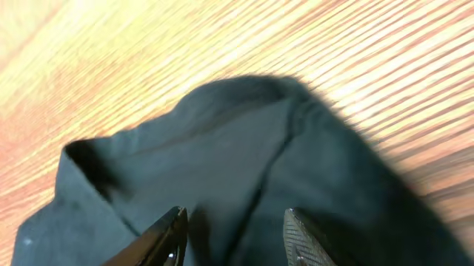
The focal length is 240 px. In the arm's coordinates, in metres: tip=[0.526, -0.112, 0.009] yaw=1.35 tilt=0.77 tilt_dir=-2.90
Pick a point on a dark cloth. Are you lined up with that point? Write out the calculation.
Dark cloth: at (250, 154)
Going straight down, the gripper lands at: (248, 216)
Error right in the image ≈ 0.001 m
Error up in the image ≈ 0.028 m
Image right, in the arm's axes = (cos(yaw), sin(yaw)) = (cos(1.35), sin(1.35)) = (0.219, 0.976)
Image up, in the arm's axes = (-sin(yaw), cos(yaw)) = (-0.976, 0.219)
Move = error right × image right + error up × image up = 0.001 × (0.219, 0.976) + 0.028 × (-0.976, 0.219) = (-0.027, 0.007) m
Goal = tip + move = (0.526, -0.112) + (-0.027, 0.007) = (0.499, -0.105) m
Length of the move = √((-0.027)² + 0.007²) = 0.028 m
Lined up (within 0.02 m)? 0.028 ≥ 0.02, so no
